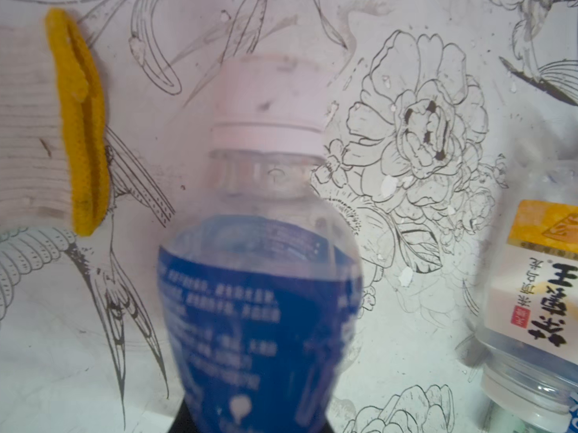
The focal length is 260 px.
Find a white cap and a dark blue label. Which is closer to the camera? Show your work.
White cap: pixel (544, 412), depth ≈ 15.5 cm
Dark blue label: pixel (241, 332), depth ≈ 6.6 cm
Depths: 6.6 < 15.5
Closer to the camera: dark blue label
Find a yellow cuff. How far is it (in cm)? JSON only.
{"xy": [79, 86], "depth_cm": 9.3}
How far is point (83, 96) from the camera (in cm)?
9.4
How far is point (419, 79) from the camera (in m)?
0.158
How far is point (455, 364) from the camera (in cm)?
19.3
